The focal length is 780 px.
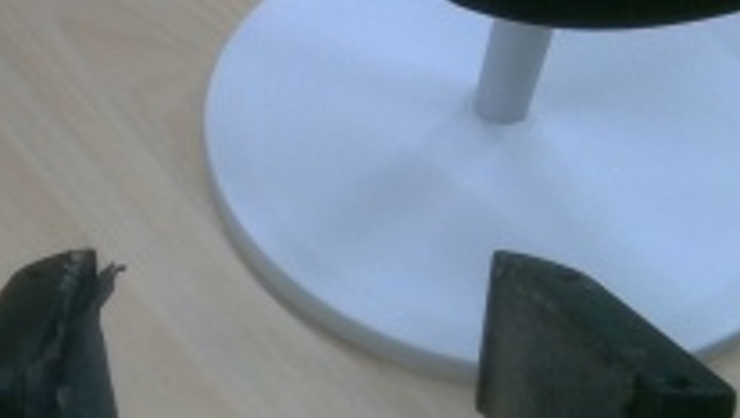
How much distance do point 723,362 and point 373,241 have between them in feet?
0.348

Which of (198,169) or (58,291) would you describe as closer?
(58,291)

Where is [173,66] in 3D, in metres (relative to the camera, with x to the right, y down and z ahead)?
(-0.079, -0.057, 0.306)

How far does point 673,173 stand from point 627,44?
0.063m

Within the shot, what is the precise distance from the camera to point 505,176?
27.3 cm

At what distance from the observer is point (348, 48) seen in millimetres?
306

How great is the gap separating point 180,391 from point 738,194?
0.619 ft

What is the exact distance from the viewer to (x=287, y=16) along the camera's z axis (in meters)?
0.314

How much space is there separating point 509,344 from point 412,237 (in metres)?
0.155

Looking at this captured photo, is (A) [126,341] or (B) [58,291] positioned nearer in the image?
(B) [58,291]

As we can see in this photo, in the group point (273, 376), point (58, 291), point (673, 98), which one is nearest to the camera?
point (58, 291)

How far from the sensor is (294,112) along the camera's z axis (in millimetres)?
282

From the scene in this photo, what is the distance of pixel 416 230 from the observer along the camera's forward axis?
0.837 feet

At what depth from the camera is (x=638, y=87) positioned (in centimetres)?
30.4

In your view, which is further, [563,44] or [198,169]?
[563,44]

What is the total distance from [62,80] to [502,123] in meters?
0.169

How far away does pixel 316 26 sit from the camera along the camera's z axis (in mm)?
312

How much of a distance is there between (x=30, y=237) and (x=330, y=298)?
10.6 centimetres

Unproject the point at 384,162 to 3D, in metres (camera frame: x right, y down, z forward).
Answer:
(0.004, -0.016, 0.272)

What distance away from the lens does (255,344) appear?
23.3 cm

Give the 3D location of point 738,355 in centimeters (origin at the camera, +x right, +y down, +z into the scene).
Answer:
(10.5, 4.3, 24.7)

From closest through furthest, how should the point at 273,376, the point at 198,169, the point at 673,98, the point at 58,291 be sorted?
the point at 58,291 < the point at 273,376 < the point at 198,169 < the point at 673,98

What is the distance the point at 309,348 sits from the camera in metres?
0.235
